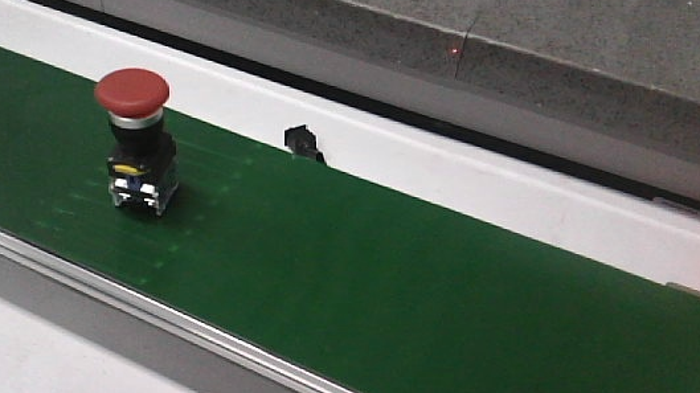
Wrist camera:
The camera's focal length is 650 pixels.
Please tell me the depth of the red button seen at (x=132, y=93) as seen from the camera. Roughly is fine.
About 32 centimetres from the camera.
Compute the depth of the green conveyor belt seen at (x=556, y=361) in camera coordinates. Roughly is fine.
It's about 32 centimetres away.
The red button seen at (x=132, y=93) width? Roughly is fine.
I'd put it at 4 centimetres.
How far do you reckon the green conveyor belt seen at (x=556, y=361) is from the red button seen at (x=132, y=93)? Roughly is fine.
It comes to 24 centimetres.
